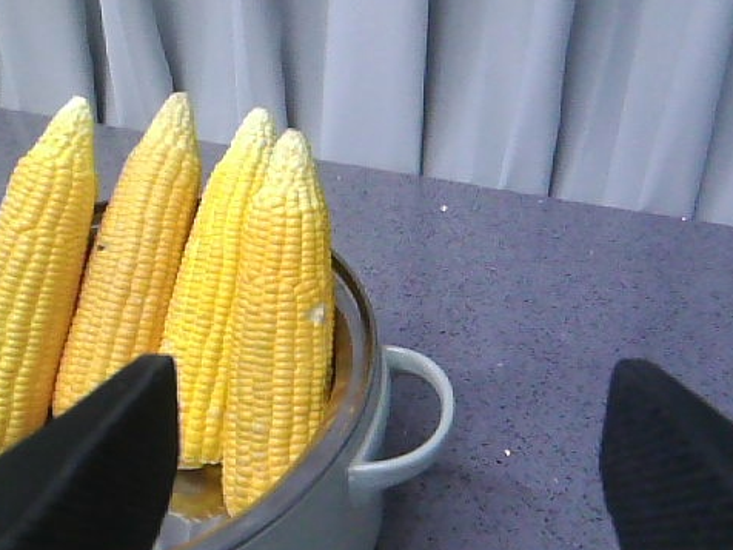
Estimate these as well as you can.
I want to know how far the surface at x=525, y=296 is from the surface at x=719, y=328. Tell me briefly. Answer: Estimated: 14 cm.
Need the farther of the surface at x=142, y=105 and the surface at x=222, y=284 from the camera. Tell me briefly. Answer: The more distant is the surface at x=142, y=105.
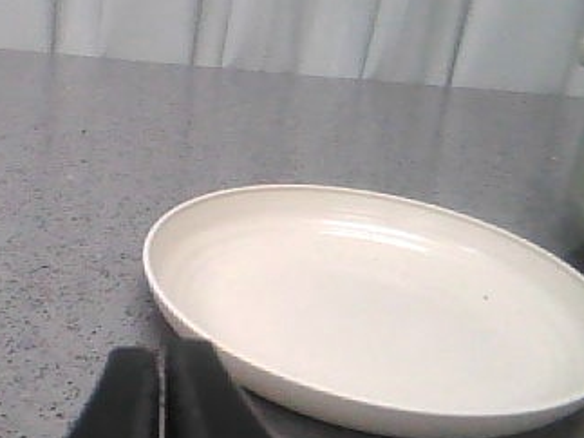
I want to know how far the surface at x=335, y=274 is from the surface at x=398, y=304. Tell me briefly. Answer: Estimated: 3 cm.
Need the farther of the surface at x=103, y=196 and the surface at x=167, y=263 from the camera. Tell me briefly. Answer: The more distant is the surface at x=103, y=196.
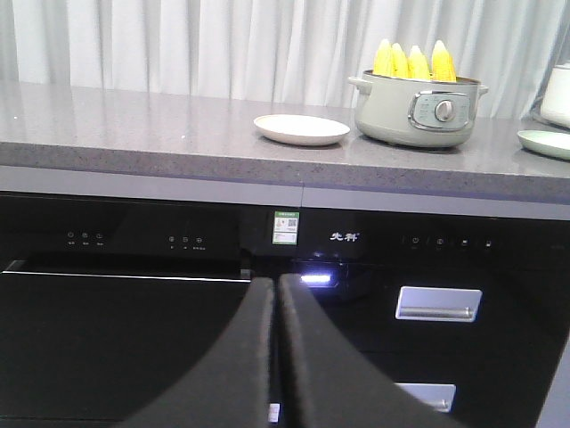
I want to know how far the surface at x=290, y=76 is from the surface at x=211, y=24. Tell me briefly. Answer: Estimated: 27 cm.
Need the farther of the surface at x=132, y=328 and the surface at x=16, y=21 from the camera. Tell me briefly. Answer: The more distant is the surface at x=16, y=21.
